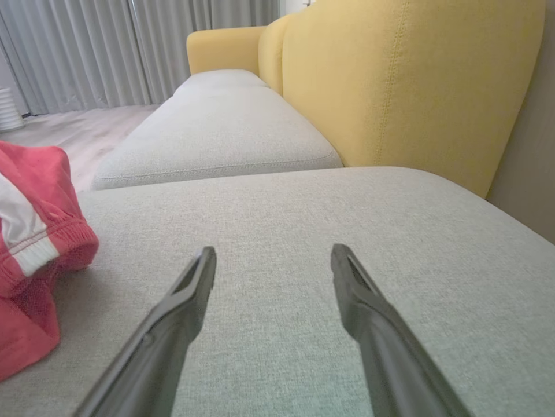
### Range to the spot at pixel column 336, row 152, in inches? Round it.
Approx. 27 inches

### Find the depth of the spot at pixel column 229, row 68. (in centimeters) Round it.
Approx. 261 centimeters

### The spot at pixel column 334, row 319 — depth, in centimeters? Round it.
Approx. 20 centimeters

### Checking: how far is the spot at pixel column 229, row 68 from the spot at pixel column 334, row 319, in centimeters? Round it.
Approx. 279 centimeters

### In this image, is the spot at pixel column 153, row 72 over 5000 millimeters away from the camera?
No

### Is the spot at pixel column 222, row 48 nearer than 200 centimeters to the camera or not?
No

